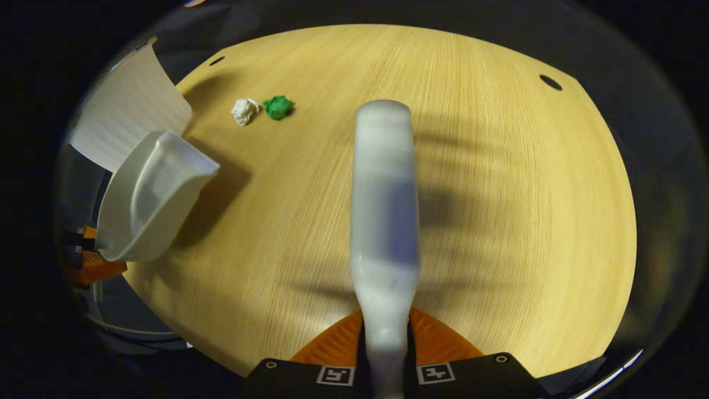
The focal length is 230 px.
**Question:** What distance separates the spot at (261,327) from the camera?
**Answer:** 162 millimeters

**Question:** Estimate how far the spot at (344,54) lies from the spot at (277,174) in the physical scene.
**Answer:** 249 millimeters

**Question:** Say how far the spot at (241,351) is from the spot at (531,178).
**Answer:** 367 millimeters

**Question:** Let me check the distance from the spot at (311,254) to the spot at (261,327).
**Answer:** 100 millimeters

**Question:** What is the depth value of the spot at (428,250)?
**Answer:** 165 millimeters

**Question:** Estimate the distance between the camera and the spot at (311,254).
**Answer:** 180 millimeters

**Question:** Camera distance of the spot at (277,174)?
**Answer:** 213 millimeters

